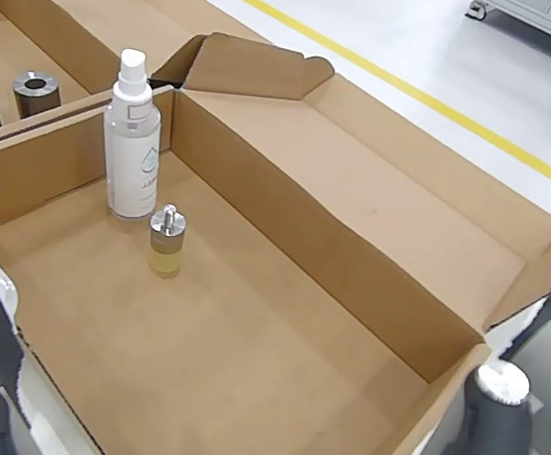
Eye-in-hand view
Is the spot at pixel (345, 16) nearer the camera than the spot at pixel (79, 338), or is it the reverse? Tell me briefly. Going with the spot at pixel (79, 338).
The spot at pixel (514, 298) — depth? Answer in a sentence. That's 33.9 cm.
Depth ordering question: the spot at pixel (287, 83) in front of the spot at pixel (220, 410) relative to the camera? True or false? false
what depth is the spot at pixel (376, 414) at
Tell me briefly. Roughly 33.2 cm.
